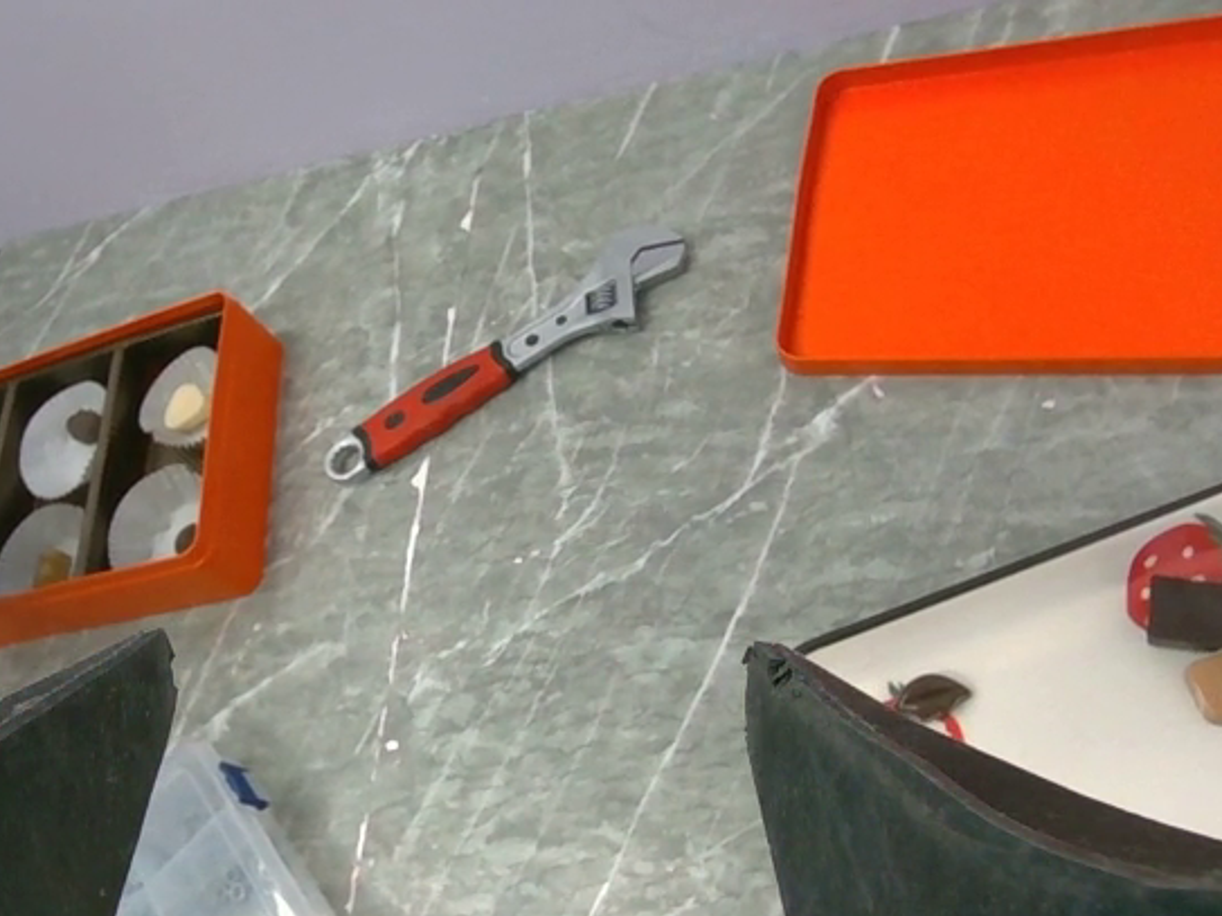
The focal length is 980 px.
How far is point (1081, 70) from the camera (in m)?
0.521
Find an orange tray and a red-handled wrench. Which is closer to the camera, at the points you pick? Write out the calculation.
Orange tray: pixel (1124, 201), depth ≈ 48.2 cm
Red-handled wrench: pixel (647, 253), depth ≈ 58.0 cm
Compare the depths: 48.2 < 58.0
Closer: orange tray
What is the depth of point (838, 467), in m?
0.488
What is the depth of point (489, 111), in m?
0.694
